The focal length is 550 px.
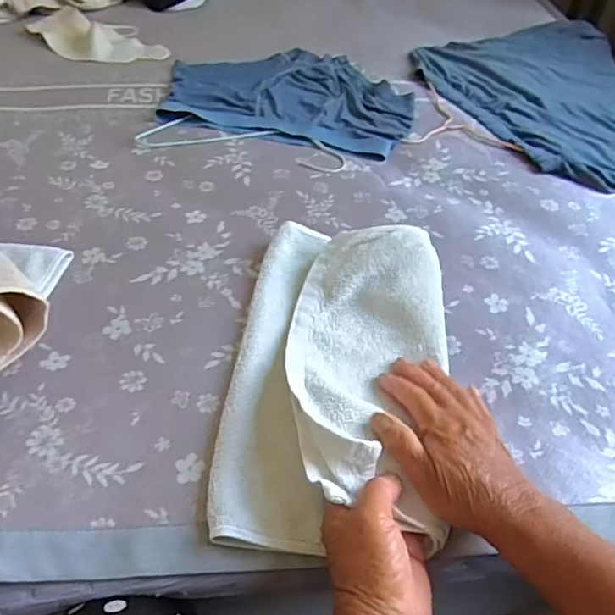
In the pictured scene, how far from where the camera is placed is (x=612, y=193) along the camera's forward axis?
67.9 centimetres

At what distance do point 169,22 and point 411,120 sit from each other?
1.751 feet

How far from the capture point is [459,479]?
0.373 m

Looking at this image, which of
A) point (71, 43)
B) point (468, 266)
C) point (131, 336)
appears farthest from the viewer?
point (71, 43)

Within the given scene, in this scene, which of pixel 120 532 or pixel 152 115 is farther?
pixel 152 115

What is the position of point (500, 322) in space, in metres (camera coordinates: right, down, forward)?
(0.190, 0.015, 0.539)

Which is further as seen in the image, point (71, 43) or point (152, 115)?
point (71, 43)

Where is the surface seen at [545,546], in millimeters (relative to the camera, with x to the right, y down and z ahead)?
(144, 145, 331)

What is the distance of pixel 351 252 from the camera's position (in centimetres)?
53.6

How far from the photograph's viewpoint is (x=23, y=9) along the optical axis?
961 mm

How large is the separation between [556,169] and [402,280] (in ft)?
1.081

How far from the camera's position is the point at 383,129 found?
757 mm

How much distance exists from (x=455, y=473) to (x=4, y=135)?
0.691m

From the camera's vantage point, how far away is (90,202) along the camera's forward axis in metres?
0.629

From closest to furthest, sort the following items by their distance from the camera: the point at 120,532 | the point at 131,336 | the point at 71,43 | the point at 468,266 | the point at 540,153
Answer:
the point at 120,532 < the point at 131,336 < the point at 468,266 < the point at 540,153 < the point at 71,43

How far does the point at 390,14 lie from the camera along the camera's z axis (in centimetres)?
104.4

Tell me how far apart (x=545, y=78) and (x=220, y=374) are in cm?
72.8

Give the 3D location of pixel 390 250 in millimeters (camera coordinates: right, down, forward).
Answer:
(79, -55, 525)

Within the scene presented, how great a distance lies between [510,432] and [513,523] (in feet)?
0.434

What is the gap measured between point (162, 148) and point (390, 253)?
1.191ft

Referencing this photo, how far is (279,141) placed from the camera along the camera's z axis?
0.734 meters

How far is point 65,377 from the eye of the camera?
47.4 cm

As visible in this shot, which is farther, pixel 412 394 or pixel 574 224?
pixel 574 224
